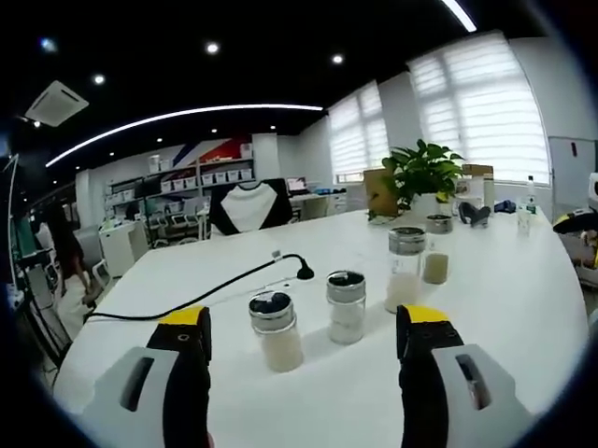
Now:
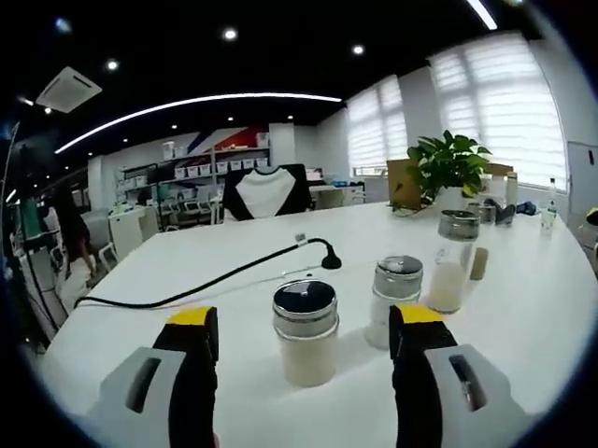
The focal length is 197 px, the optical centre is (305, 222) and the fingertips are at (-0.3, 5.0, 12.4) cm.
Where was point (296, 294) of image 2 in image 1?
[264, 301]
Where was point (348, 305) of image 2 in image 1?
[316, 309]
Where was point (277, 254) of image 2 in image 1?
[257, 269]
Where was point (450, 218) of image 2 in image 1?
[397, 237]
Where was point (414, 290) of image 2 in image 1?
[358, 297]
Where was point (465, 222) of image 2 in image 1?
[410, 240]
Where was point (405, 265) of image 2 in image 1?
[349, 278]
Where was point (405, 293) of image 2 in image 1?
[350, 299]
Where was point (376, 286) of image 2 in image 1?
[328, 295]
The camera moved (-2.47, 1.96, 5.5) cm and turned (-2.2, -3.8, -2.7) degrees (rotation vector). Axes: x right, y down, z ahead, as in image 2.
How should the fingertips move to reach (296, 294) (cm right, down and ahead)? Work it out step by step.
Same point in image 1: (264, 301)
Lens distortion: too large to triangulate
Depth by eye ≈ 12.4 cm
Right of the camera ≈ -0.6 cm
Down from the camera ≈ 4.8 cm
Offset = (right, down, depth) − fingertips = (-0.6, 4.8, 12.4) − (-0.3, 5.0, 12.4) = (-0.3, -0.2, 0.0) cm
Between the fingers? yes
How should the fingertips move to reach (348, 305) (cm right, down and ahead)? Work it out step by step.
Same point in image 1: (316, 309)
Lens distortion: too large to triangulate
Depth by eye ≈ 23.8 cm
Right of the camera ≈ 5.6 cm
Down from the camera ≈ 11.0 cm
Offset = (right, down, depth) − fingertips = (5.6, 11.0, 23.8) − (-0.3, 5.0, 12.4) = (5.9, 6.0, 11.4) cm
Between the fingers? no
